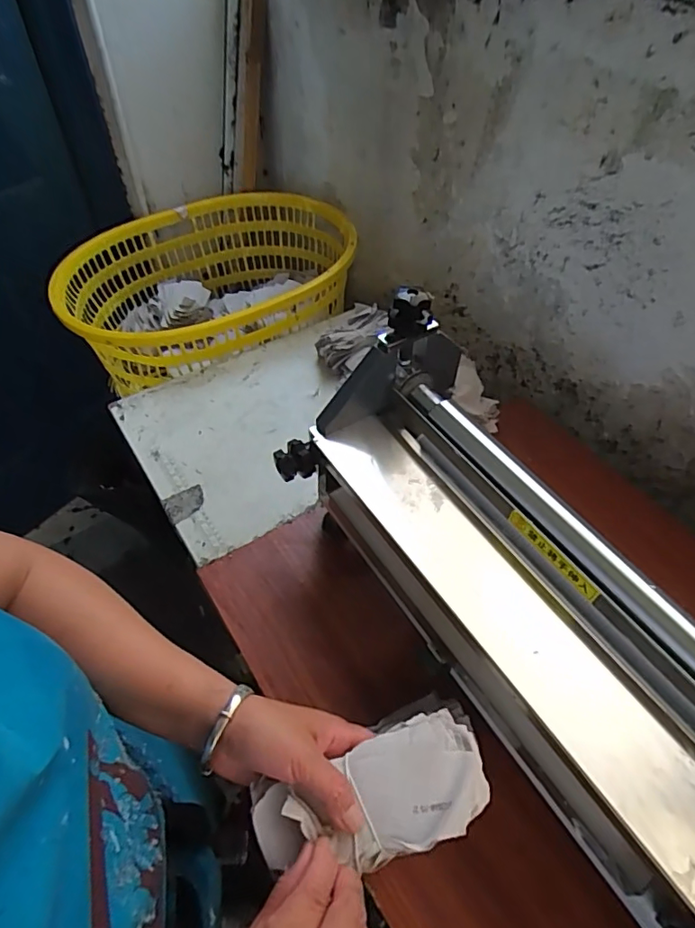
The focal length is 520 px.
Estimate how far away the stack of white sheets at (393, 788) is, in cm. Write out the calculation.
Edge pixels: (261, 853), (482, 759)
Real size ≈ 16.6 cm
Size in pixels = sqrt((482 - 261)^2 + (853 - 759)^2) = 240 px
Depth = focal length * real size / size in pixels = 520 * 16.6 / 240 = 36.0 cm
